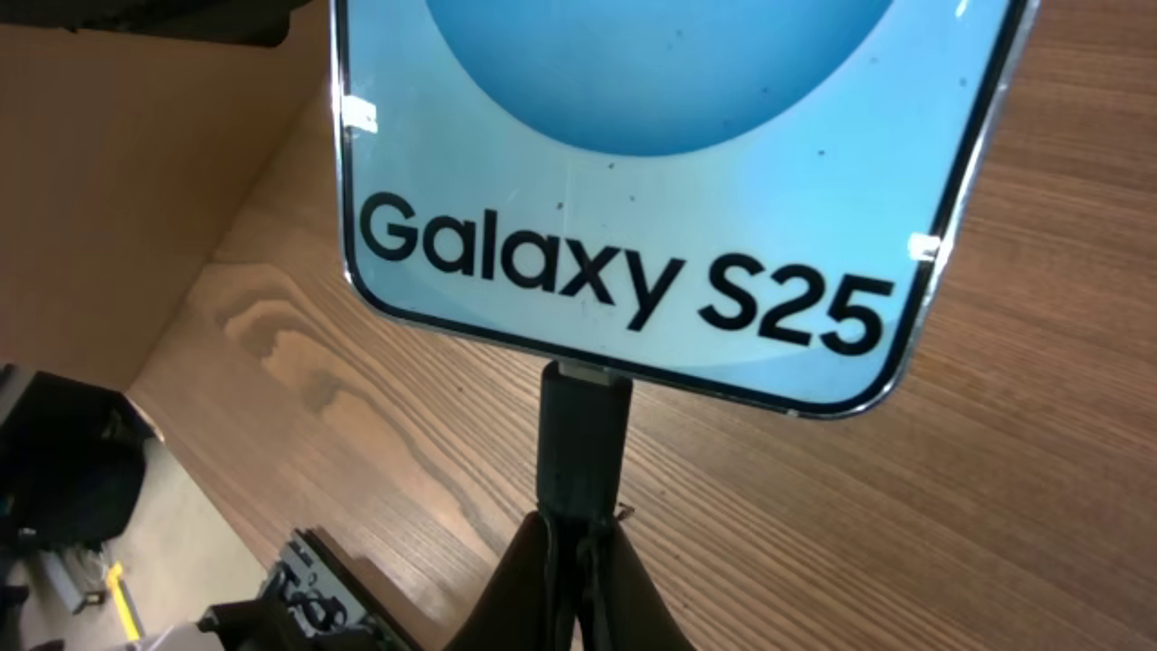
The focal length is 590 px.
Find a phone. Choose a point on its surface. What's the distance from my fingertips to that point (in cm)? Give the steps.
Where the fingertips would meet: pixel (571, 539), depth ≈ 9.5 cm
Phone: pixel (657, 178), depth ≈ 6.2 cm
Ahead = object depth − fingertip depth = 6.2 − 9.5 = -3.3 cm
Right of the fingertips ≈ 0.9 cm
Down from the fingertips ≈ -5.0 cm
Distance = √(ahead² + right² + down²) = √((-3.3)² + 0.9² + (-5.0)²) = 6.1 cm
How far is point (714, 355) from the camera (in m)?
0.067
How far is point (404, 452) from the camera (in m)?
0.520
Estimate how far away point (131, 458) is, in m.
2.016
